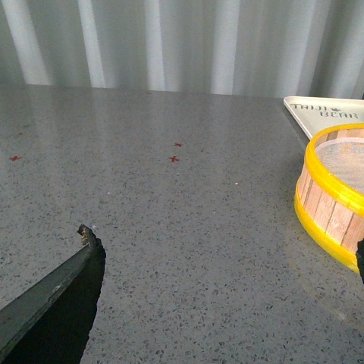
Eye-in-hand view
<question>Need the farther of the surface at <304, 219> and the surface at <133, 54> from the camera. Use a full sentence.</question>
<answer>Looking at the surface at <304, 219> and the surface at <133, 54>, the one further back is the surface at <133, 54>.</answer>
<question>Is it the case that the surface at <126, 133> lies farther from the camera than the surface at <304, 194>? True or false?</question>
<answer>true</answer>
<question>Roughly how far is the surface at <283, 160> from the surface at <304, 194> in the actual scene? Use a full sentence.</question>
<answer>Taking depth into account, the surface at <283, 160> and the surface at <304, 194> are 13.3 centimeters apart.</answer>
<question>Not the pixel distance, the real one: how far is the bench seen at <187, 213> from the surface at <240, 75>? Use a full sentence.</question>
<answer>Taking depth into account, the bench seen at <187, 213> and the surface at <240, 75> are 47.4 centimeters apart.</answer>
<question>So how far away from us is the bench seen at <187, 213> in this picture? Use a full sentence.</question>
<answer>The estimated depth of the bench seen at <187, 213> from the camera is 30.9 centimeters.</answer>
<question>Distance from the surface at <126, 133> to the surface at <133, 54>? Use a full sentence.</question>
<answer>The distance separating the surface at <133, 54> and the surface at <126, 133> is roughly 28.4 centimeters.</answer>
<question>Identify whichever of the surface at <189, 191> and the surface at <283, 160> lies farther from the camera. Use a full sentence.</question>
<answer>Looking at the surface at <189, 191> and the surface at <283, 160>, the one further back is the surface at <283, 160>.</answer>
